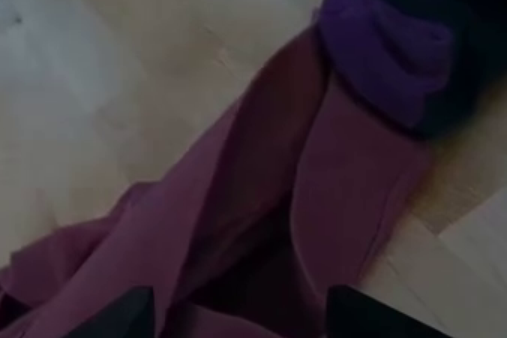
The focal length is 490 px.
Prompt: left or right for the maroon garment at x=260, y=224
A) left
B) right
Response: B

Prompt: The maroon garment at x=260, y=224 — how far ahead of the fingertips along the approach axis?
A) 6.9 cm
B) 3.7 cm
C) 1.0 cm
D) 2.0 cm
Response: A

